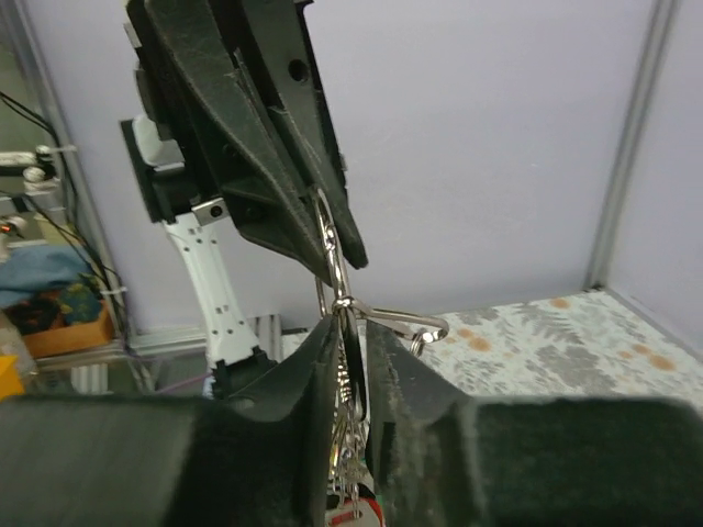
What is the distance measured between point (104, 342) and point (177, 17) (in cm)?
82.0

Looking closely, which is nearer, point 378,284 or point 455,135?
point 455,135

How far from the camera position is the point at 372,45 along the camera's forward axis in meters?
0.702

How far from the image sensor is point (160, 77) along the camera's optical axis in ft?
0.558

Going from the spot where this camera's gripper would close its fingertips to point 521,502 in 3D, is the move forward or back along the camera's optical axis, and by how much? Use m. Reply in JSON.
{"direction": "back", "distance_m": 0.115}

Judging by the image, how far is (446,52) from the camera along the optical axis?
72.5 centimetres

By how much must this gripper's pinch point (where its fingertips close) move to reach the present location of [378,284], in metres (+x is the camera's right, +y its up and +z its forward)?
(0.050, -0.016, 0.764)

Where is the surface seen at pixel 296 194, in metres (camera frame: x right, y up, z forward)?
(-0.021, 0.026, 0.152)

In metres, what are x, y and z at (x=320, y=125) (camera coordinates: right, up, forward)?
(-0.013, 0.054, 0.162)

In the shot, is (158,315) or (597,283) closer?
(158,315)

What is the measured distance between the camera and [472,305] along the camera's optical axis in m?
0.980

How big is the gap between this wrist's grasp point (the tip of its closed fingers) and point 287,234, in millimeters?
50

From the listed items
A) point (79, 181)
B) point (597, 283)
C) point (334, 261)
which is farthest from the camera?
point (597, 283)

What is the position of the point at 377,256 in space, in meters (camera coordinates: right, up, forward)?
(0.045, 0.025, 0.883)

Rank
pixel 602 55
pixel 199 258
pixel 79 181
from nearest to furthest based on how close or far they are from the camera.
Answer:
pixel 199 258, pixel 79 181, pixel 602 55

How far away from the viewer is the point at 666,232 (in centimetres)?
80.3

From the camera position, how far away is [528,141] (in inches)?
32.39

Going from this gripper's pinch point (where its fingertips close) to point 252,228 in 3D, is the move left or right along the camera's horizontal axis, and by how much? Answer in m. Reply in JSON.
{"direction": "left", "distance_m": 0.047}

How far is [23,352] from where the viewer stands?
0.719m

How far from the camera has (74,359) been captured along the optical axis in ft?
2.617

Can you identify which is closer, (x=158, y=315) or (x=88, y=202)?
(x=88, y=202)

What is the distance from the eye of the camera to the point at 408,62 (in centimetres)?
72.2

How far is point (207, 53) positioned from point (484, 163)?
74.8 cm

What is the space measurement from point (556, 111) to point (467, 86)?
0.189 metres

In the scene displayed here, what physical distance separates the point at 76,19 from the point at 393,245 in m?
0.632

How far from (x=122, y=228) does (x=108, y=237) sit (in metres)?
0.031

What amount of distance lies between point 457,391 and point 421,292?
868 mm
